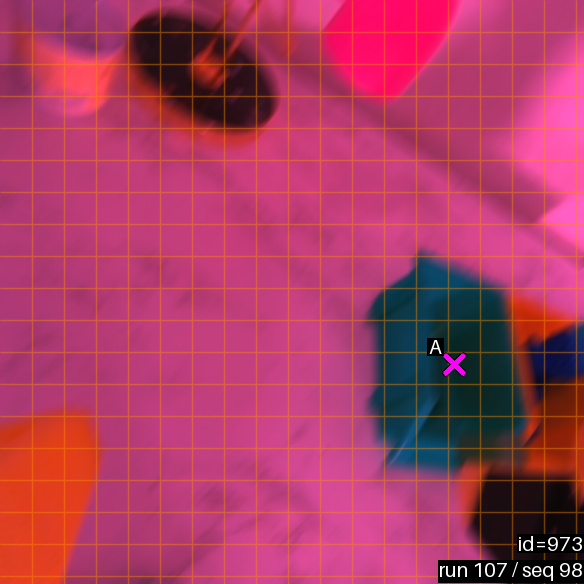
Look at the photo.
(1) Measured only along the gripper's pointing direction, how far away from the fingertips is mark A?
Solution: Roughly 0.333 m.
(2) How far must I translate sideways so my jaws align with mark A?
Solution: Right by 0.124 m.
